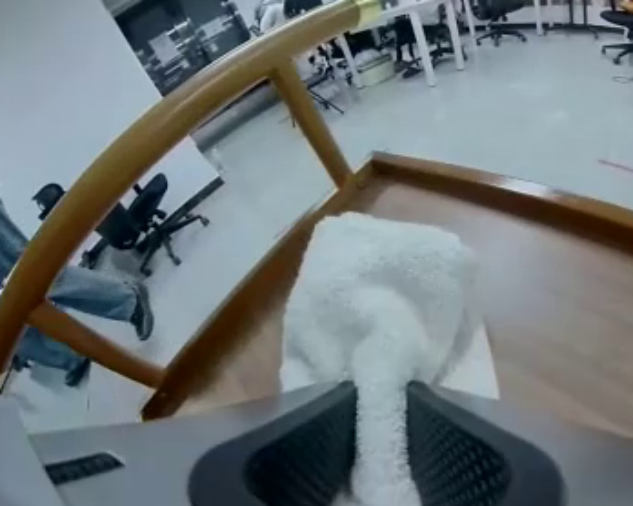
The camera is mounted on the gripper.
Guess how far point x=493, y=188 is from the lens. 14.4 centimeters
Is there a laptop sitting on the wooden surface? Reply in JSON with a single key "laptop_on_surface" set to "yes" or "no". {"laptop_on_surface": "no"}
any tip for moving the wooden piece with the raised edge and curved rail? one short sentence Clear its surface first, then hold it by the solid frame and keep it level.
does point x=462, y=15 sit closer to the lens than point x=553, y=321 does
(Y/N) N
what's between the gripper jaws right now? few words a white fluffy towel
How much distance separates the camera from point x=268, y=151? 275.0 centimeters
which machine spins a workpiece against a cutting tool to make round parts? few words a lathe
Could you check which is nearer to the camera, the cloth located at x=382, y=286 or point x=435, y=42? the cloth located at x=382, y=286
